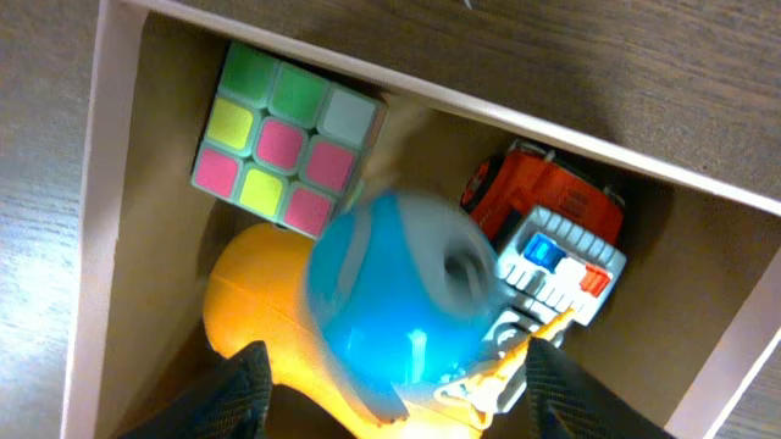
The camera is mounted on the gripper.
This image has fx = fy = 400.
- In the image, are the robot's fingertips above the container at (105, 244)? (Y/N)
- N
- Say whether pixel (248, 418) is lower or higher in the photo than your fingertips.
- lower
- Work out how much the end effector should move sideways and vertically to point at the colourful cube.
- left 36mm, up 36mm
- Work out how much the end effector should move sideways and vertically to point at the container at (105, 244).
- left 88mm, up 13mm
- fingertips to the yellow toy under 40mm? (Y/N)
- N
